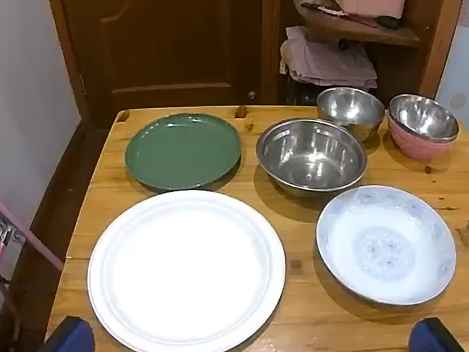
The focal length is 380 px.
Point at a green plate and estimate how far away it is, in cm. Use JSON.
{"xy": [181, 151], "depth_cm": 56.5}
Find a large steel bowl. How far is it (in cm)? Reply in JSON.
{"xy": [309, 157], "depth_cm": 54.9}
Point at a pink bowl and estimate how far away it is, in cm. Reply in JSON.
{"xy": [414, 146], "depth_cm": 53.3}
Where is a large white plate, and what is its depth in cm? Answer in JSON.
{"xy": [187, 270], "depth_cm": 43.5}
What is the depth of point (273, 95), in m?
1.60
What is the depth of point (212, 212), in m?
0.48
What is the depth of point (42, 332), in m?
1.04
